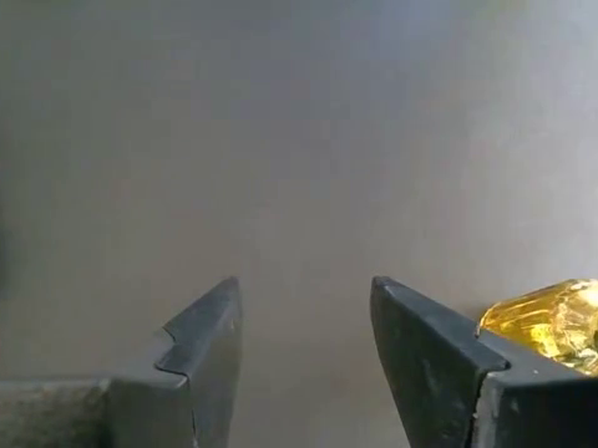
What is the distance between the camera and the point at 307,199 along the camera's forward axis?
307 mm

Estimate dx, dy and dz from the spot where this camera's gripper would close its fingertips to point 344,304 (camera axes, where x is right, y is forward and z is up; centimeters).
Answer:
(2.6, 17.1, -3.7)

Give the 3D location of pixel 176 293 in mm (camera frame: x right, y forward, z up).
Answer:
(-85, 274, -48)

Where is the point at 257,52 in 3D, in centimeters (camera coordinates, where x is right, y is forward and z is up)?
(-3.7, 35.4, 15.1)

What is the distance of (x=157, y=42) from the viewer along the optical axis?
0.351 meters

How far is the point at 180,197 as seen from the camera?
0.300 m

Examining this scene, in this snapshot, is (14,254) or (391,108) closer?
(14,254)

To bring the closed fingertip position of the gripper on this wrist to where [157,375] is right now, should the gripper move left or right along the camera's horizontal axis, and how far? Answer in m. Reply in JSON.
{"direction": "left", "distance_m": 0.025}

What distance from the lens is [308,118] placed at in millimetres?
333

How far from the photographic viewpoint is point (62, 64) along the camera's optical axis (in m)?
0.336

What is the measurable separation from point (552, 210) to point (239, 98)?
0.262 metres

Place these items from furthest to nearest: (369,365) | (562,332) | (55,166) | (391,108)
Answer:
(391,108)
(55,166)
(369,365)
(562,332)

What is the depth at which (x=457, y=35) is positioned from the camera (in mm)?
376

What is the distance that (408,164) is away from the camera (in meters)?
0.324

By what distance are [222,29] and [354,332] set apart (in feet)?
0.934

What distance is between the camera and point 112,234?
28.6cm

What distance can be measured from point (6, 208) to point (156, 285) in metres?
0.130

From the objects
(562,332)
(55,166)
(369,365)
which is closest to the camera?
(562,332)

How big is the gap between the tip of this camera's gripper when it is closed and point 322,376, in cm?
17.4

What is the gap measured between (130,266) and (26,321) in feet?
0.247

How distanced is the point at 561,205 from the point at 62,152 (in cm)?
39.0

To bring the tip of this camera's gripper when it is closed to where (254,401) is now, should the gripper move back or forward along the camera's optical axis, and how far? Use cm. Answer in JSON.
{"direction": "forward", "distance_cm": 14.5}

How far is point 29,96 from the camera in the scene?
12.67 inches

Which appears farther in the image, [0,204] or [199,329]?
[0,204]

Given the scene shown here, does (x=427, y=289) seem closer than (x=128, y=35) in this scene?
Yes

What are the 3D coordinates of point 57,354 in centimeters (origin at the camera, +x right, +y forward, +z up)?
(-15.8, 25.4, -8.5)

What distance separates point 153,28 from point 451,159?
0.931ft
